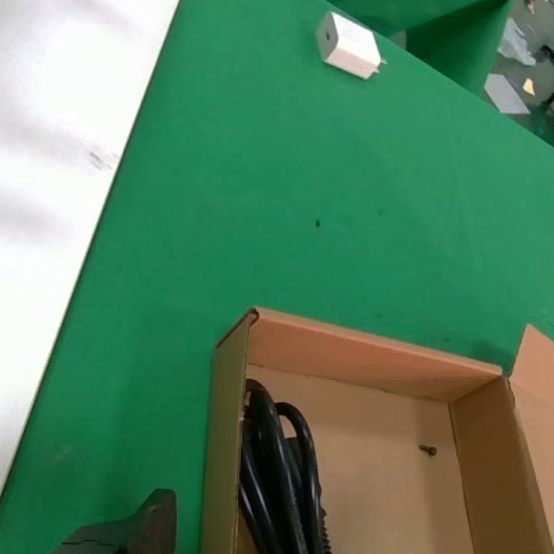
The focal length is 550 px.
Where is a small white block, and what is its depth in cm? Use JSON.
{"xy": [345, 42], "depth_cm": 50.8}
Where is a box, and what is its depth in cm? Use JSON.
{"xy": [457, 525], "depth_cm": 32.8}
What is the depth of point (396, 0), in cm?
105.3
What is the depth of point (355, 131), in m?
0.489
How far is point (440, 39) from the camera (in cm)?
118.1
